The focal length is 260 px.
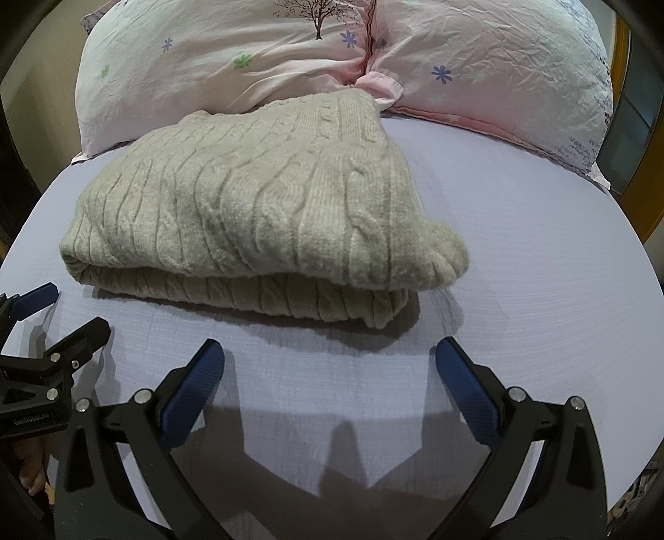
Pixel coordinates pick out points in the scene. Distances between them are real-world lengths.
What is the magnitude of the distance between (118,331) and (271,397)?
0.12 m

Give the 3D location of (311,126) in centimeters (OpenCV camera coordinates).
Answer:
(-1.0, -8.3, 12.8)

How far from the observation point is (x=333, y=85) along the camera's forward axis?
24.7 cm

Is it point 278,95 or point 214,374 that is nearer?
point 214,374

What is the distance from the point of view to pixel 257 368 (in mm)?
120

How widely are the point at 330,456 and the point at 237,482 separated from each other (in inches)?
1.94

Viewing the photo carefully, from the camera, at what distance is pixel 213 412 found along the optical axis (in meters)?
0.11

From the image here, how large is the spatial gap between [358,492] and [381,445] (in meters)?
0.03

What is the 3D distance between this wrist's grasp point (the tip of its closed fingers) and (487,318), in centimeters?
9.6

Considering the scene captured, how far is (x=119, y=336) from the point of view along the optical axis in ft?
0.40

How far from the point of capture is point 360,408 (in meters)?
0.11

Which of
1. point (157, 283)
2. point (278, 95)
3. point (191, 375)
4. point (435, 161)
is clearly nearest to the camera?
point (191, 375)

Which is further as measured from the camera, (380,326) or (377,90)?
(377,90)

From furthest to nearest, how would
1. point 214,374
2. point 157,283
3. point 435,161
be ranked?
point 435,161 > point 157,283 > point 214,374

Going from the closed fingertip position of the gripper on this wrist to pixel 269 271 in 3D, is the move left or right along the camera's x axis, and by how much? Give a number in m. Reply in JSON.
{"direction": "left", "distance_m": 0.024}

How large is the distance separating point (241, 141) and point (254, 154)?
0.03m

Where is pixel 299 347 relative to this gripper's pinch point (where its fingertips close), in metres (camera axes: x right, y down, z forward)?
(-0.016, 0.001, -0.003)

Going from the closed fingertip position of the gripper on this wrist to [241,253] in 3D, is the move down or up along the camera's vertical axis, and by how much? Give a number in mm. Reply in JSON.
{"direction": "up", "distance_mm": 44}

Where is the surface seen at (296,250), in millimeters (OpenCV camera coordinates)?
(-11, -8, 84)

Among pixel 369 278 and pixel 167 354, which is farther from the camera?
pixel 167 354

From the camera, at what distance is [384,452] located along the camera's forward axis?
9.8 centimetres

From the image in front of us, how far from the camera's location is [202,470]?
89 mm

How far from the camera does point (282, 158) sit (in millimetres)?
100

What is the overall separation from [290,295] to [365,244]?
49 millimetres

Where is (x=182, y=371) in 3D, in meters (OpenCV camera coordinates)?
(-0.056, 0.038, 0.082)

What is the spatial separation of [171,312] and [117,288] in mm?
51

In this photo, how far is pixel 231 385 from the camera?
115mm
